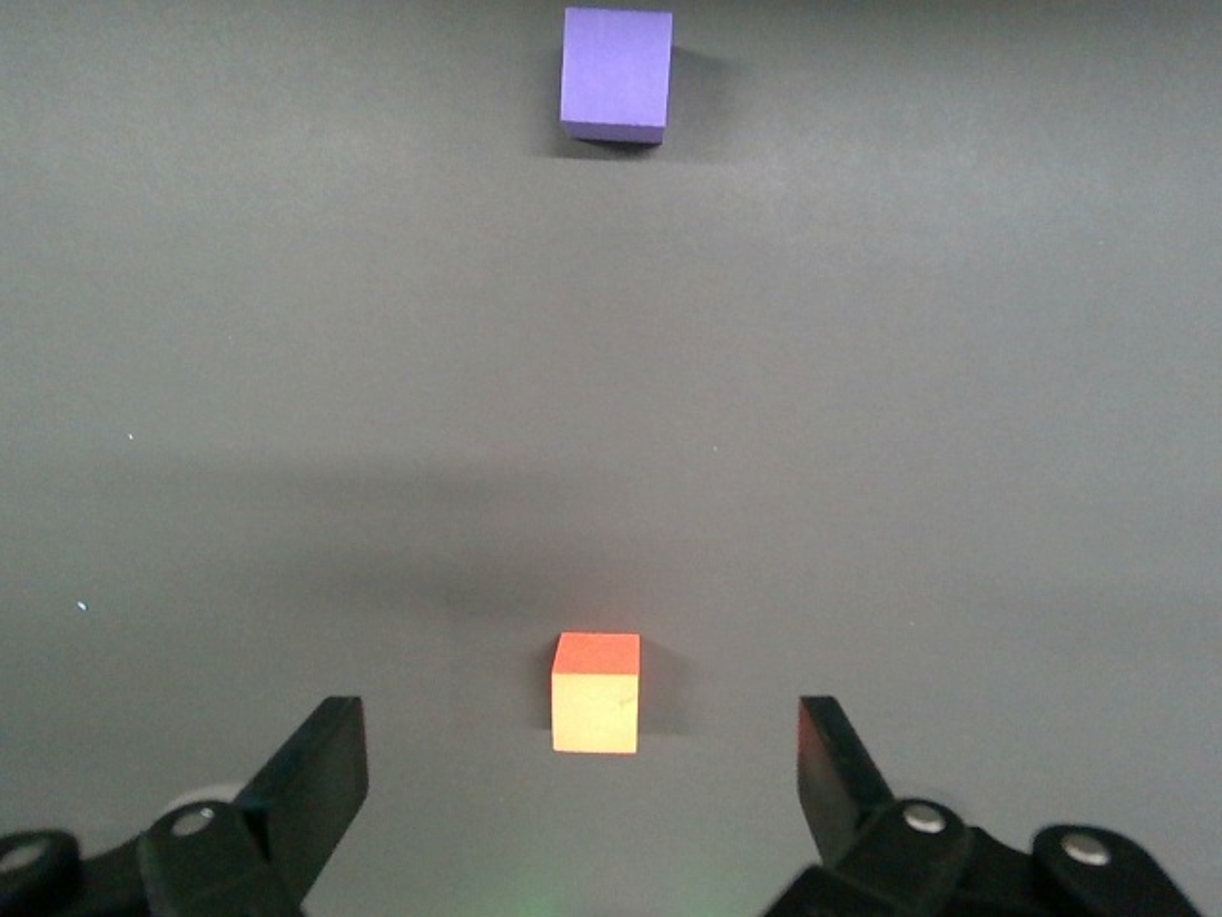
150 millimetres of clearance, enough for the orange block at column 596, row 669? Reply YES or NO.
YES.
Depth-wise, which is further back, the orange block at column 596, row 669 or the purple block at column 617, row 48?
orange block
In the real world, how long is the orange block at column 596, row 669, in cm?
8.4
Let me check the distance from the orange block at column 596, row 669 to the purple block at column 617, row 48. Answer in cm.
39.4
